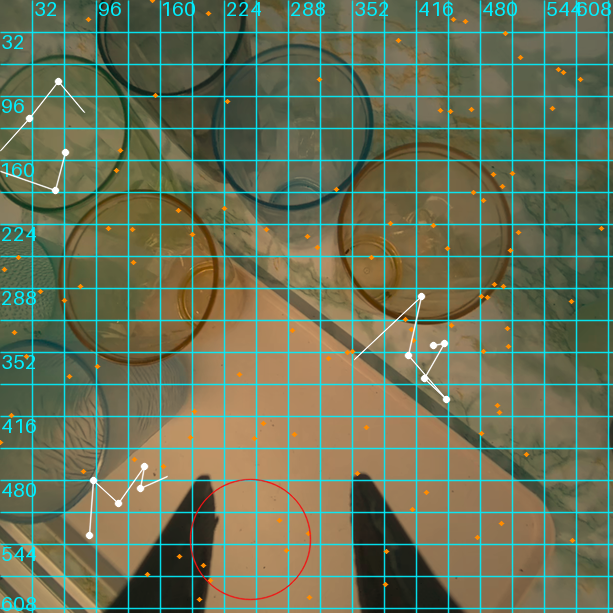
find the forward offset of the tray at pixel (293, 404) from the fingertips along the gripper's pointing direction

The axial distance from the jaws to the tray at pixel (293, 404) is 16.8 centimeters.

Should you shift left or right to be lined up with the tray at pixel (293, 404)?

To reach the tray at pixel (293, 404), the hand has to go right.

